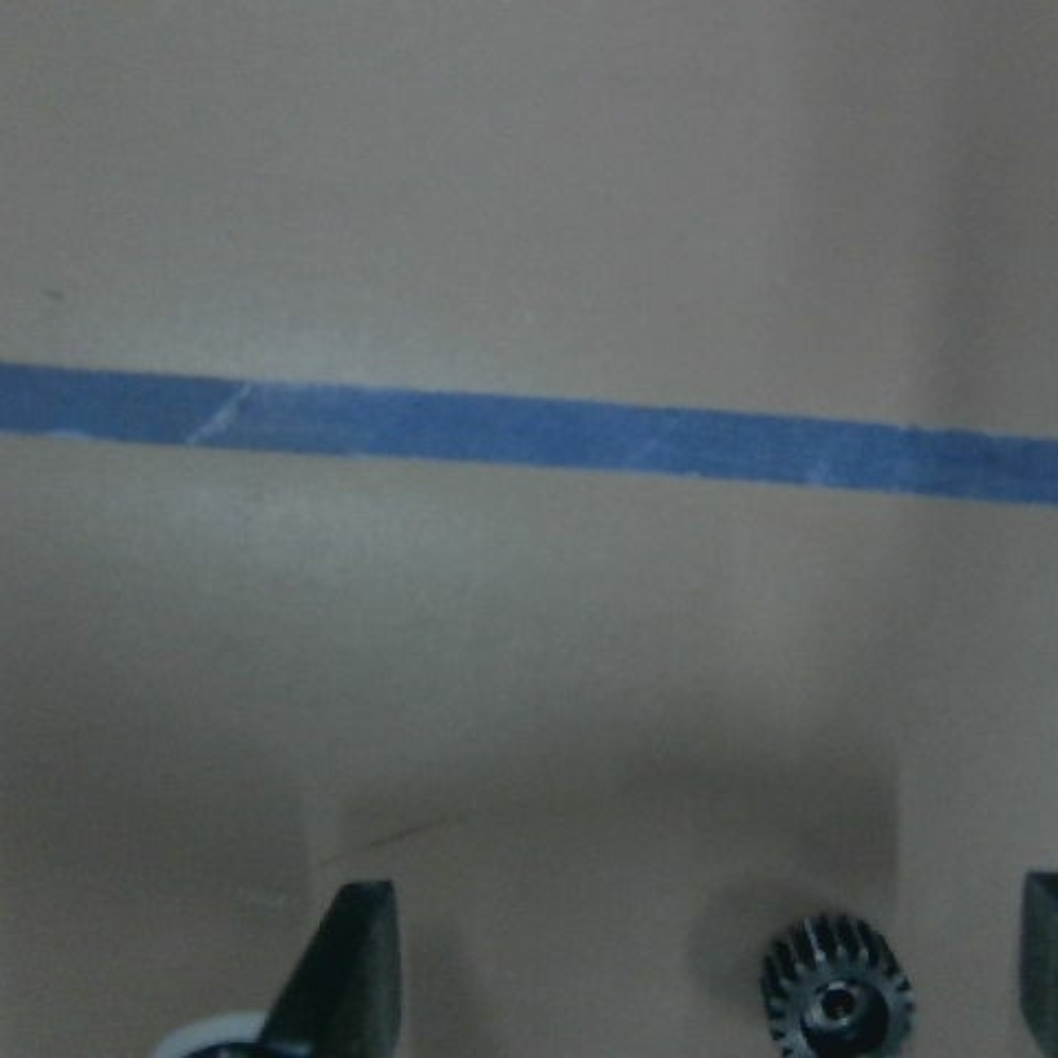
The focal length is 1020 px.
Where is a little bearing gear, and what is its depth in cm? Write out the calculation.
Pixel: (834, 986)
Endpoints: (761, 986), (909, 986)
Span in pixels = 909 - 761 = 148 px
Actual span ~ 2.2 cm
Depth = focal length * actual span / span in pixels = 1020 * 2.2 / 148 = 15.2 cm
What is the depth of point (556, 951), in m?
0.158
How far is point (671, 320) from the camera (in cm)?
14.8
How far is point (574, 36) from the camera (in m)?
0.143
